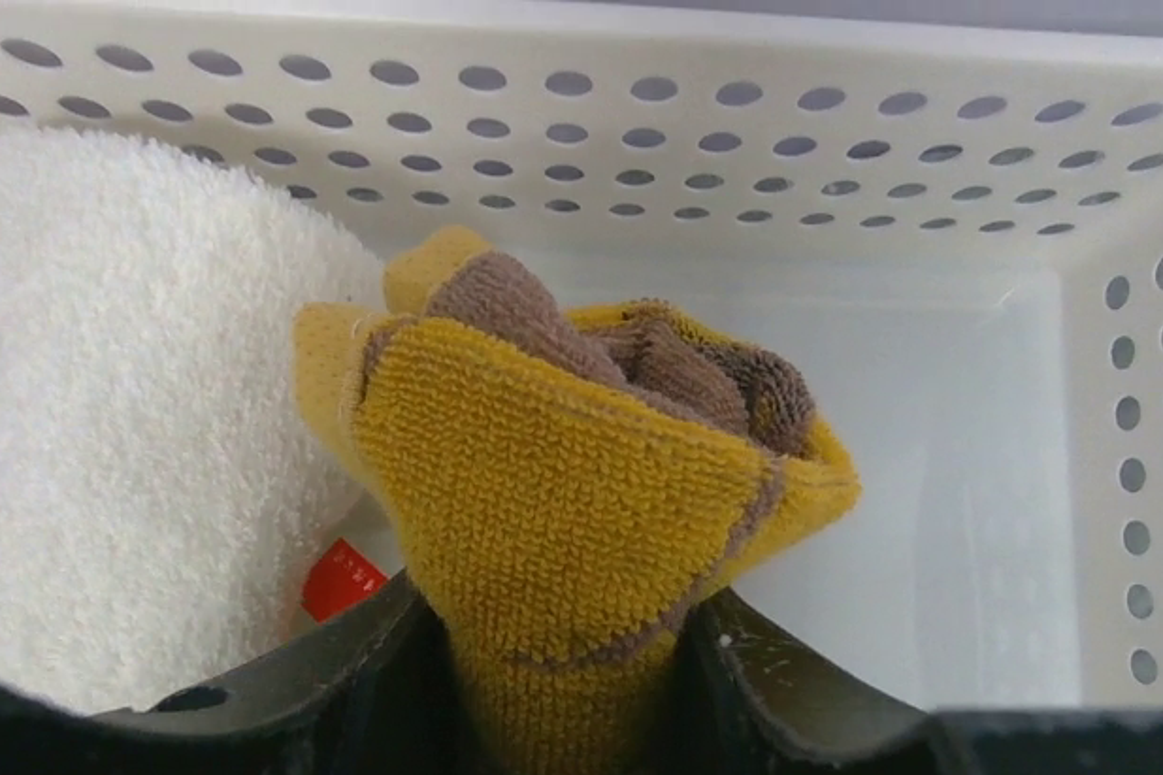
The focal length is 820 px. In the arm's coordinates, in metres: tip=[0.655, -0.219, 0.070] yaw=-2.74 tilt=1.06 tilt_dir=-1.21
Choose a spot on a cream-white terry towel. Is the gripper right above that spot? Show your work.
Cream-white terry towel: at (119, 494)
Where the gripper would land: (569, 553)
Error right in the picture ≈ -0.070 m
Error up in the picture ≈ 0.006 m
Picture right, in the arm's axes = (cos(yaw), sin(yaw)) = (cos(-2.74), sin(-2.74)) = (-0.920, -0.391)
Picture up, in the arm's axes = (-sin(yaw), cos(yaw)) = (0.391, -0.920)
Move = error right * picture right + error up * picture up = -0.070 * (-0.920, -0.391) + 0.006 * (0.391, -0.920) = (0.067, 0.022) m
New position = tip + move = (0.655, -0.219) + (0.067, 0.022) = (0.722, -0.197) m
Distance to move = sqrt(0.067^2 + 0.022^2) = 0.071 m
Lined up (within 0.02 m)? 0.071 >= 0.02, so no
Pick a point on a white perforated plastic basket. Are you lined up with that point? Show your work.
White perforated plastic basket: at (1052, 230)
Where the gripper would land: (569, 553)
Error right in the picture ≈ 0.107 m
Error up in the picture ≈ 0.073 m
Picture right, in the arm's axes = (cos(yaw), sin(yaw)) = (cos(-2.74), sin(-2.74)) = (-0.920, -0.391)
Picture up, in the arm's axes = (-sin(yaw), cos(yaw)) = (0.391, -0.920)
Move = error right * picture right + error up * picture up = 0.107 * (-0.920, -0.391) + 0.073 * (0.391, -0.920) = (-0.070, -0.109) m
New position = tip + move = (0.655, -0.219) + (-0.070, -0.109) = (0.585, -0.328) m
Distance to move = sqrt((-0.070)^2 + (-0.109)^2) = 0.130 m
Lined up (within 0.02 m)? 0.130 >= 0.02, so no
